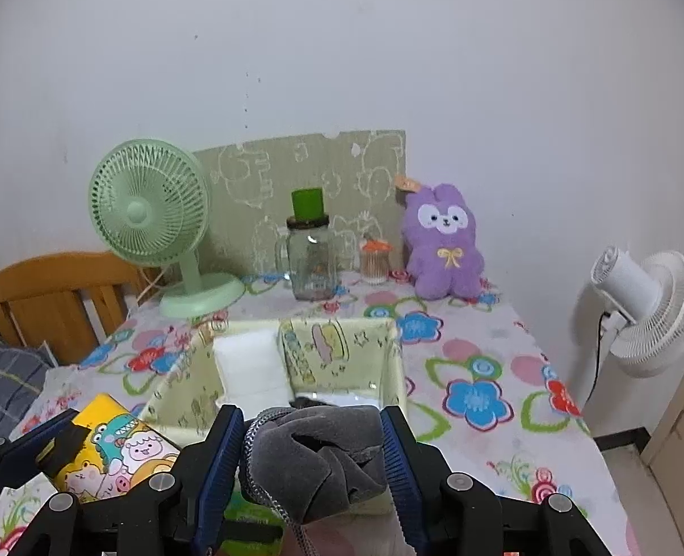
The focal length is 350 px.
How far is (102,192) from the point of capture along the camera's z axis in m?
0.445

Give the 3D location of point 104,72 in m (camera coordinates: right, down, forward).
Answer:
(-0.511, -0.492, 0.555)

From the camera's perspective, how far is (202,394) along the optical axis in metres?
0.298

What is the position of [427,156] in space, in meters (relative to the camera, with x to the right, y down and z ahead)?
(0.166, -0.235, 0.632)

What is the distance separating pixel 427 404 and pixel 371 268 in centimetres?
33.1

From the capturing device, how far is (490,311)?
1.728 ft

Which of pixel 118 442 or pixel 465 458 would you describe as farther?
pixel 465 458

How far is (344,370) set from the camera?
0.338 m

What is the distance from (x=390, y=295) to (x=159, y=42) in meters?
0.702

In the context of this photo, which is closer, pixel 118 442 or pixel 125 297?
pixel 118 442

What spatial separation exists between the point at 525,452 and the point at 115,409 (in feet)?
1.087

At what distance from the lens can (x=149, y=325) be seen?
554 mm

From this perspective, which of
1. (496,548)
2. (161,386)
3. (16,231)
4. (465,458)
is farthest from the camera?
(16,231)

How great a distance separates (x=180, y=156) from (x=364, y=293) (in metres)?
0.375

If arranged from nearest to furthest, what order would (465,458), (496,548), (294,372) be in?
(496,548)
(465,458)
(294,372)

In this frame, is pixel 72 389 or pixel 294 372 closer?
pixel 294 372

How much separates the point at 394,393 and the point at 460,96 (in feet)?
1.925

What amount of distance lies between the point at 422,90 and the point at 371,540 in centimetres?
67.9

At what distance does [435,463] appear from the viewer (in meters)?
0.080

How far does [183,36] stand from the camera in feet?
1.768

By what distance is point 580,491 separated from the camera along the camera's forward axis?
214mm

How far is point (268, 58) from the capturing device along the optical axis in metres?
0.567

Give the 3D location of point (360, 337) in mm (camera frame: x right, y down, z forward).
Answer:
(17, 56, 328)
